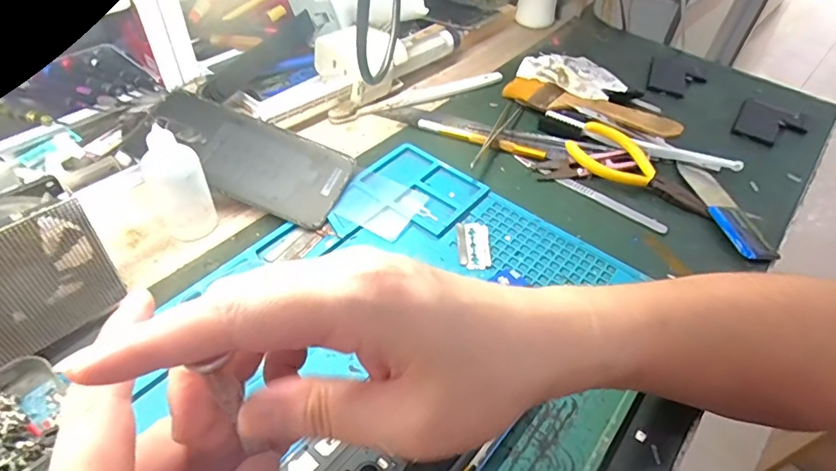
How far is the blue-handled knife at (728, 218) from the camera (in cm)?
40.2
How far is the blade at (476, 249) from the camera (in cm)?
35.6
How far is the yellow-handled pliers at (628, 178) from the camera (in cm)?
41.7
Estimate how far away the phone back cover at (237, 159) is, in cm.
38.2
